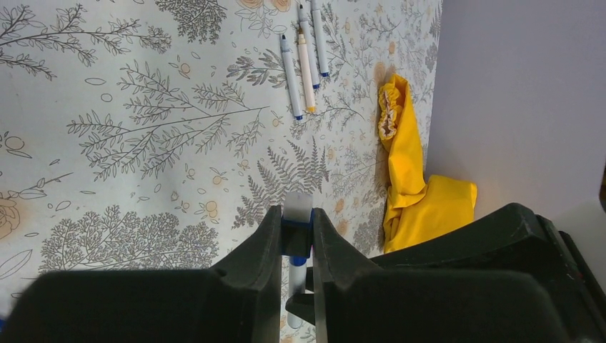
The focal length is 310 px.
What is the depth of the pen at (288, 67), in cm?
31.0
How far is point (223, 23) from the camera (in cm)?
25.8
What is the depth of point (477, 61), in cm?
64.1
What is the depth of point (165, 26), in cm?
22.3
